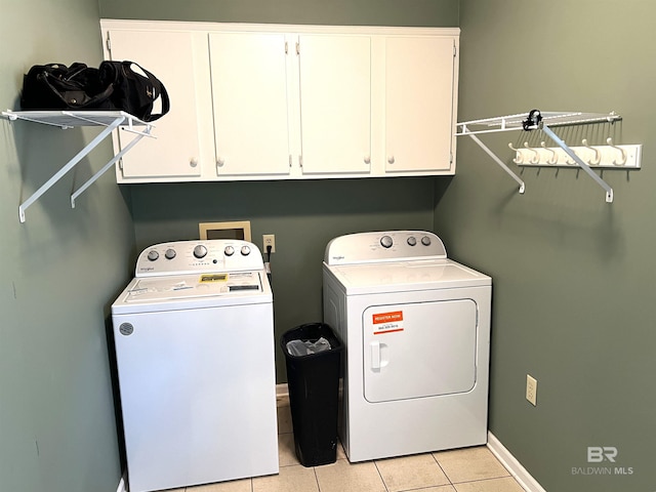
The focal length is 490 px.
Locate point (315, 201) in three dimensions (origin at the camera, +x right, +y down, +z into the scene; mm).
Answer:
(-77, -266, 2904)

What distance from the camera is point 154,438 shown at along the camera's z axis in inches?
84.6

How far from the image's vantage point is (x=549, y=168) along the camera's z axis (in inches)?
74.1

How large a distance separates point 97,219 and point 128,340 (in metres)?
0.52

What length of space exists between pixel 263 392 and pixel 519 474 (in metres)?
1.22

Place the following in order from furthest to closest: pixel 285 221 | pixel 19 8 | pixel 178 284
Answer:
pixel 285 221, pixel 178 284, pixel 19 8

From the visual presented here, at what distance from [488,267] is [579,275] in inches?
25.2

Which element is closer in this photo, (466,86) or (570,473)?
(570,473)

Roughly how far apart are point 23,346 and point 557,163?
1.85 meters

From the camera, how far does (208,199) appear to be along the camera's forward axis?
2791mm

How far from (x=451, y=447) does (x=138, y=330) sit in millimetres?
1608

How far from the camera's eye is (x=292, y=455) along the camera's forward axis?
2.48 m

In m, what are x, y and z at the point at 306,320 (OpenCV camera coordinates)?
(-0.13, 0.46, 3.01)

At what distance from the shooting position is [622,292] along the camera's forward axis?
158cm

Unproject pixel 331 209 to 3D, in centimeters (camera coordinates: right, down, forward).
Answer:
(2, -22, 293)

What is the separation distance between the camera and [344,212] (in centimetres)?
295

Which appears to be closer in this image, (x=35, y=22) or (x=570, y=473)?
(x=35, y=22)

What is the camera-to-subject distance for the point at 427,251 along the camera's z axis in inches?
110

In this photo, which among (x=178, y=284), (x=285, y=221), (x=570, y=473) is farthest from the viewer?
(x=285, y=221)

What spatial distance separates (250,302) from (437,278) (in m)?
0.90

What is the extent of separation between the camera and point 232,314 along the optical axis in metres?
2.09

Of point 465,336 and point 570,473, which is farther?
point 465,336

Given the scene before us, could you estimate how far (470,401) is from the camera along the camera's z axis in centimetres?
241
